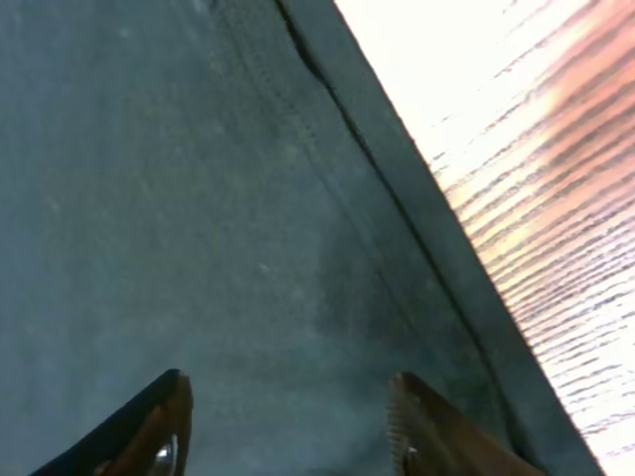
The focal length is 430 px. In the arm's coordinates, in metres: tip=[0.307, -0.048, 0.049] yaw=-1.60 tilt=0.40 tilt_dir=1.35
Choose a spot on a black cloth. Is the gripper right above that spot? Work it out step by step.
Black cloth: at (156, 205)
Spot straight below the gripper: (356, 281)
Gap right in the image: about -0.085 m
Gap up in the image: about 0.017 m
Image right, in the arm's axes = (cos(yaw), sin(yaw)) = (cos(-1.60), sin(-1.60)) = (-0.029, -1.000)
Image up, in the arm's axes = (-sin(yaw), cos(yaw)) = (1.000, -0.029)
Move = gap right * image right + gap up * image up = -0.085 * (-0.029, -1.000) + 0.017 * (1.000, -0.029) = (0.019, 0.085) m
New position = tip + move = (0.307, -0.048) + (0.019, 0.085) = (0.326, 0.037) m
Distance to move = sqrt(0.019^2 + 0.085^2) = 0.087 m
Lined up (within 0.02 m)? 0.087 >= 0.02, so no
